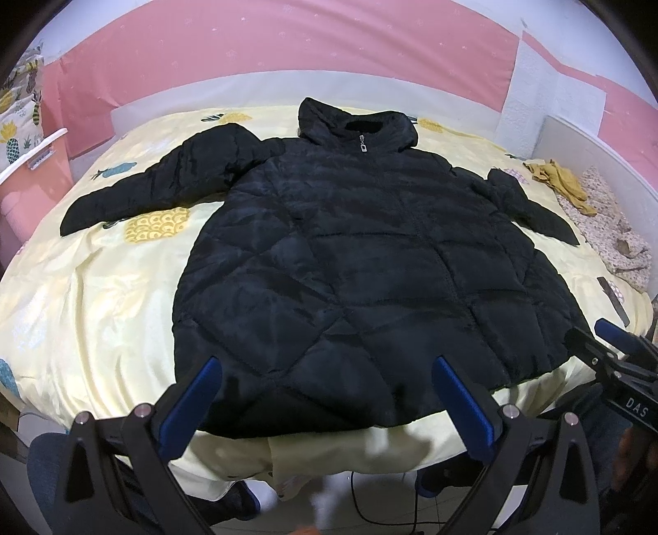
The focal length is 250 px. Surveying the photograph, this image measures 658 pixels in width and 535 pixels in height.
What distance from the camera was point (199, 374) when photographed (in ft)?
0.284

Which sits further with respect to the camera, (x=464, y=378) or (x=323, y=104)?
(x=323, y=104)

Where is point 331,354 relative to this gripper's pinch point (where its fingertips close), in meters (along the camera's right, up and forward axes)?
(0.003, -0.015, 0.035)

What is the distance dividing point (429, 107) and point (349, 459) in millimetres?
1122

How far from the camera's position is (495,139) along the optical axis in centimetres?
86.7

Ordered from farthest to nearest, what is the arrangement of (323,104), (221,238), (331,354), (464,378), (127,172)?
(323,104) > (127,172) > (221,238) > (331,354) > (464,378)

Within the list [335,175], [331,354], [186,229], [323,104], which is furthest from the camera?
[323,104]

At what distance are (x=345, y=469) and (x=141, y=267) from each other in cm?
29.0

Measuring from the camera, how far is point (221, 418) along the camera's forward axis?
128mm

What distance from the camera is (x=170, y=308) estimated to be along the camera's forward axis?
8.01 inches

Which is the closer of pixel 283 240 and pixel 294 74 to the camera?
pixel 283 240

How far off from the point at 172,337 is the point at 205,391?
0.418ft

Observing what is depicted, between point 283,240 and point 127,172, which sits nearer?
point 283,240

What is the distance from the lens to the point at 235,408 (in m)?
0.132

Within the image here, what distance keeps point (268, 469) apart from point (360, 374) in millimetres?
102

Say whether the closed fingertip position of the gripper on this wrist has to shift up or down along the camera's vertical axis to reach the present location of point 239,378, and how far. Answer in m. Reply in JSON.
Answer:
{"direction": "down", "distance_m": 0.026}

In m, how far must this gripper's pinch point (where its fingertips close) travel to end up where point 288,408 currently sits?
0.049

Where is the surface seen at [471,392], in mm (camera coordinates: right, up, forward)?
(52, -40, 73)

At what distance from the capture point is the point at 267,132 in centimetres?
59.4

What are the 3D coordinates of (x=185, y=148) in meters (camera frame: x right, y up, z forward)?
(-0.245, 0.230, 0.345)

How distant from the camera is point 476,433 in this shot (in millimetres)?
61

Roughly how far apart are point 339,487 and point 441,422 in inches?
18.99

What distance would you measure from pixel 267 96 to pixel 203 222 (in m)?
0.726

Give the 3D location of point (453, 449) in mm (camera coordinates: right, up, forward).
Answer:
(102, -136, 152)

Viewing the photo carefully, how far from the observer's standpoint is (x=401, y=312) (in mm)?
195

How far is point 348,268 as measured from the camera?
0.756ft

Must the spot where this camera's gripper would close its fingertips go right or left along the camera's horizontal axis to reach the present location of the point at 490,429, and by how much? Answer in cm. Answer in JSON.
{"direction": "right", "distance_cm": 5.1}
